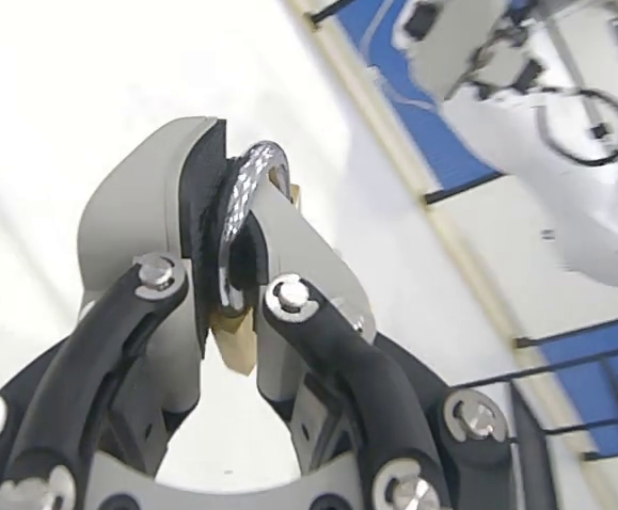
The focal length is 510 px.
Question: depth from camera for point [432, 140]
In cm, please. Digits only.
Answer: 356.3

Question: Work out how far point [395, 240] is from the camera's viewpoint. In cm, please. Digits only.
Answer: 309.7

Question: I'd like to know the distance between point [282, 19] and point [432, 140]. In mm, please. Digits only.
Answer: 3015

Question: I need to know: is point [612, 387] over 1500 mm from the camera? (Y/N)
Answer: Y

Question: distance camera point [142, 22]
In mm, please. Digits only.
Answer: 388

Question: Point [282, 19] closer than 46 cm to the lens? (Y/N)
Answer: N

